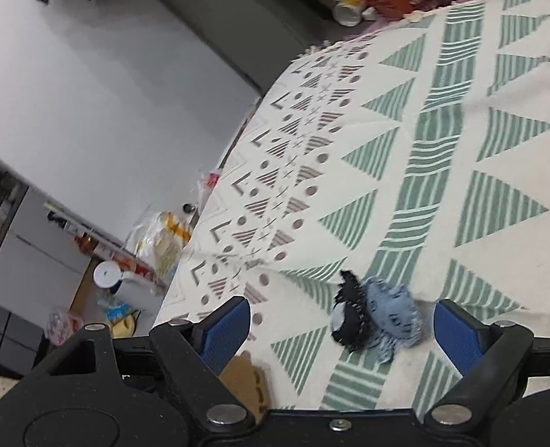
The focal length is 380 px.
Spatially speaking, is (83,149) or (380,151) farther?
(83,149)

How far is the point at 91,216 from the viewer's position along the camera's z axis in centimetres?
135.2

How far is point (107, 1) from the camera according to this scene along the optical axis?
1.267 metres

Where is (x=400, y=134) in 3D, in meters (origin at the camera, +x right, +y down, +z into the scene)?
(0.136, -0.098, 0.398)

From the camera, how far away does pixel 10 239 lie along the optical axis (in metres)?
2.083

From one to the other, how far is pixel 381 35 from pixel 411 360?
470 millimetres

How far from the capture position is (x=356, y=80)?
1.673ft

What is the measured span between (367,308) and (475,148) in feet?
0.570

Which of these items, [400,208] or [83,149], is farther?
[83,149]

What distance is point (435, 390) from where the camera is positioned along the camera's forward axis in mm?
238

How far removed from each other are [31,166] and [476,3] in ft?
4.627

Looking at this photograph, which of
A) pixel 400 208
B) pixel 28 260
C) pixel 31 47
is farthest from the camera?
pixel 28 260

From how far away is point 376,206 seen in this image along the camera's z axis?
378 mm

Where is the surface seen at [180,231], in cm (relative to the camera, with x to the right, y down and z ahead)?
(-34.6, 3.1, 137.7)

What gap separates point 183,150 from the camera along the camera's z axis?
1557mm

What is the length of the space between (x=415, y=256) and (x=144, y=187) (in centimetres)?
133.9

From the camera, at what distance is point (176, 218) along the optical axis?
140.7 cm

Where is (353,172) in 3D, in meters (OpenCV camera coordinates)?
(0.089, -0.058, 0.427)

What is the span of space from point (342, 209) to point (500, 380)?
35.8 centimetres

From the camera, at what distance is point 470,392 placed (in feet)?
0.193

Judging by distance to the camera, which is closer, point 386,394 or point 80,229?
point 386,394

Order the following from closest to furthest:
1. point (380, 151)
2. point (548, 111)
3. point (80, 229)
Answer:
point (548, 111), point (380, 151), point (80, 229)

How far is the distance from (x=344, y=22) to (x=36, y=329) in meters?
3.062
